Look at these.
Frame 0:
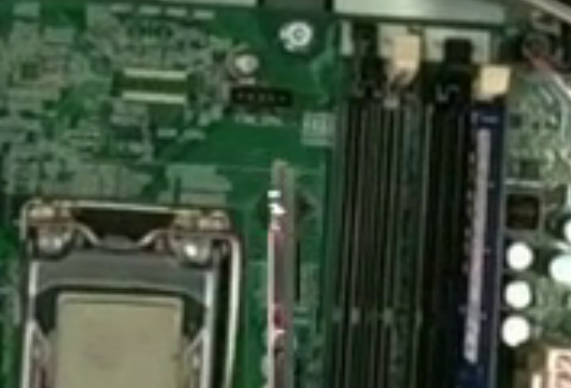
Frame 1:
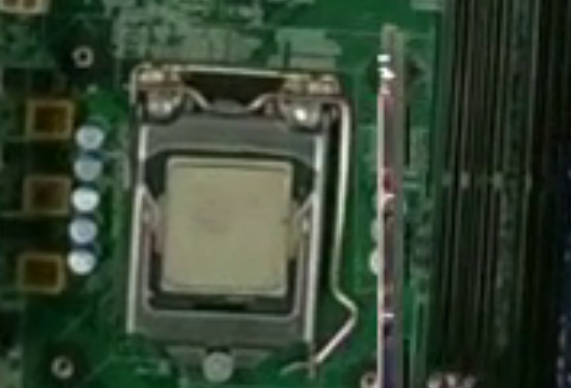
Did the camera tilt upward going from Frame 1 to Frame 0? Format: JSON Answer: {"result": "yes"}
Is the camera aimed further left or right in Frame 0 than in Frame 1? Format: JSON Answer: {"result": "right"}
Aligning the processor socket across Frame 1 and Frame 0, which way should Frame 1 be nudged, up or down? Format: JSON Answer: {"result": "down"}
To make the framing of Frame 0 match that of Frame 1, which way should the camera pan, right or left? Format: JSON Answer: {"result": "left"}
